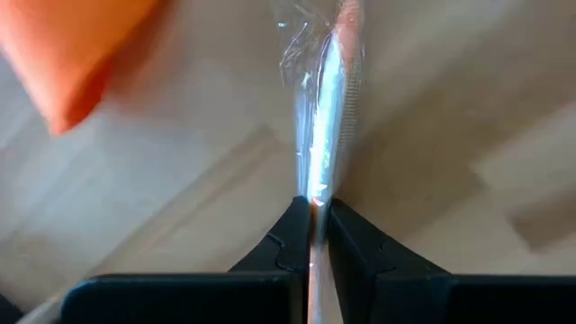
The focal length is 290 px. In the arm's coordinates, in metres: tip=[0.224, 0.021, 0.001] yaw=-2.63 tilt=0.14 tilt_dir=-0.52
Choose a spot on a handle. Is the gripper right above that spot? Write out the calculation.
Handle: pixel (317, 200)
Going straight down, the gripper lands at: (316, 215)
Gap right in the image ~ 0.000 m
Gap up in the image ~ 0.008 m
Image right, in the arm's axes = (cos(yaw), sin(yaw)) = (cos(-2.63), sin(-2.63)) = (-0.872, -0.490)
Image up, in the arm's axes = (-sin(yaw), cos(yaw)) = (0.490, -0.872)
Move = gap right * image right + gap up * image up = 0.000 * (-0.872, -0.490) + 0.008 * (0.490, -0.872) = (0.004, -0.007) m
New position = tip + move = (0.224, 0.021) + (0.004, -0.007) = (0.228, 0.014) m
Length of the move = sqrt(0.004**2 + (-0.007)**2) = 0.008 m
Lined up (within 0.02 m)? 0.008 < 0.02, so yes
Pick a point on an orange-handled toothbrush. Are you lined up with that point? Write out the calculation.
Orange-handled toothbrush: pixel (337, 81)
Going straight down, the gripper lands at: (316, 215)
Gap right in the image ~ 0.006 m
Gap up in the image ~ 0.047 m
Image right, in the arm's axes = (cos(yaw), sin(yaw)) = (cos(-2.63), sin(-2.63)) = (-0.872, -0.490)
Image up, in the arm's axes = (-sin(yaw), cos(yaw)) = (0.490, -0.872)
Move = gap right * image right + gap up * image up = 0.006 * (-0.872, -0.490) + 0.047 * (0.490, -0.872) = (0.018, -0.044) m
New position = tip + move = (0.224, 0.021) + (0.018, -0.044) = (0.242, -0.023) m
Length of the move = sqrt(0.018**2 + (-0.044)**2) = 0.048 m
Lined up (within 0.02 m)? 0.048 >= 0.02, so no
